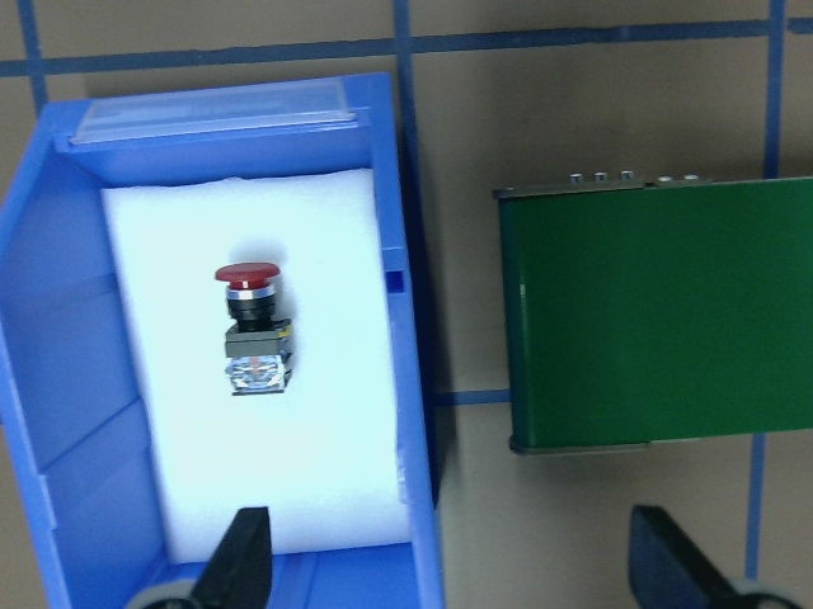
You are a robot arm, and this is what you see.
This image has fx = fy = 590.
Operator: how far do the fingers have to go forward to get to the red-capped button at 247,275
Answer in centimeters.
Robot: approximately 18.8 cm
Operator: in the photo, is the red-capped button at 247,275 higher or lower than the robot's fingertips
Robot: higher
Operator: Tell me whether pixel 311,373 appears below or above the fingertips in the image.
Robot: above
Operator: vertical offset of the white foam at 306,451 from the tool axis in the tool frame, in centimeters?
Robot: 6.6 cm down
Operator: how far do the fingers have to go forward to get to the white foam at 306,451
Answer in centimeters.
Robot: approximately 22.8 cm
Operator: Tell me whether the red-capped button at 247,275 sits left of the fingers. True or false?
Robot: true
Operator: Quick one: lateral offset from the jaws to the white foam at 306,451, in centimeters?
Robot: 8.3 cm to the left
